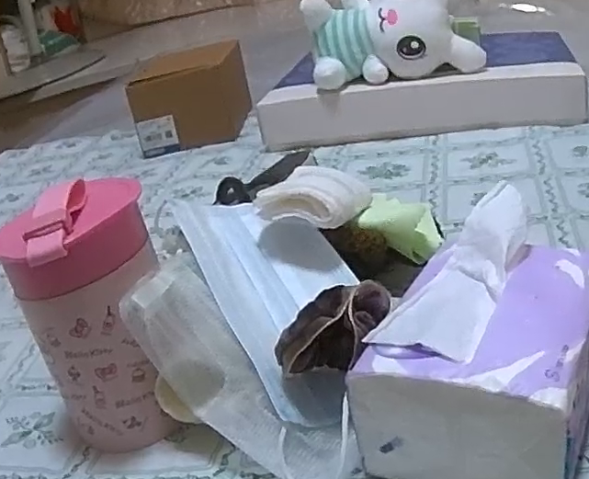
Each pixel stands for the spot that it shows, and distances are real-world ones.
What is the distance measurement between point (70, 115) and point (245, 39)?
457 mm

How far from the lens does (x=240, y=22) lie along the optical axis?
6.679 feet

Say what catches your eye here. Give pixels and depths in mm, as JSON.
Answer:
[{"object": "dark scrunchie", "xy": [329, 325], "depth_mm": 314}, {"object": "blue face mask", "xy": [266, 308], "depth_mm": 374}, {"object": "folded white cloth", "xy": [312, 197], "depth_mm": 394}, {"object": "white plush bunny", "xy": [394, 32], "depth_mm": 705}, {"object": "purple tissue pack", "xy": [486, 381], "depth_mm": 259}, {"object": "white box", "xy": [421, 109], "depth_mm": 718}]

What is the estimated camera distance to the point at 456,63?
71.4cm

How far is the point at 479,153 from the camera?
2.143 feet

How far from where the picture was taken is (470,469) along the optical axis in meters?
0.28

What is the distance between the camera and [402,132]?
73.1 cm

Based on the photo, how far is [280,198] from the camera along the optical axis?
0.40 m

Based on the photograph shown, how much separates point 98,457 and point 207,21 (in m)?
2.00

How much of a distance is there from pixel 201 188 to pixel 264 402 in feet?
1.38

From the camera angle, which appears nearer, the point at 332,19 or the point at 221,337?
the point at 221,337

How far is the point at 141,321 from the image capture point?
34.6 cm

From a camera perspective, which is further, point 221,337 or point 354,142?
point 354,142

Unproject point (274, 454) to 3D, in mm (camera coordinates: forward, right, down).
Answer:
(318, -11, 102)

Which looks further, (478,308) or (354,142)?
(354,142)

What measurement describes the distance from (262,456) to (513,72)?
1.752 ft

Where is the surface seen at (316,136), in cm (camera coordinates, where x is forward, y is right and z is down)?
(75.7, 2.2, -11.4)

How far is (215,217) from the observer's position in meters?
0.43
